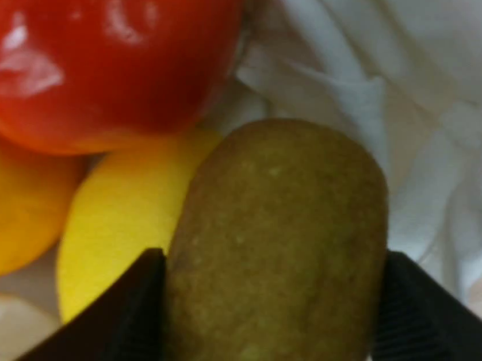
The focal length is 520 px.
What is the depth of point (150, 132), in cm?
11.6
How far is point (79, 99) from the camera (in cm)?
10.4
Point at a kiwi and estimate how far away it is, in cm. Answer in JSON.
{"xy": [278, 249], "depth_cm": 9.3}
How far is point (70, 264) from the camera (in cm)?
13.9
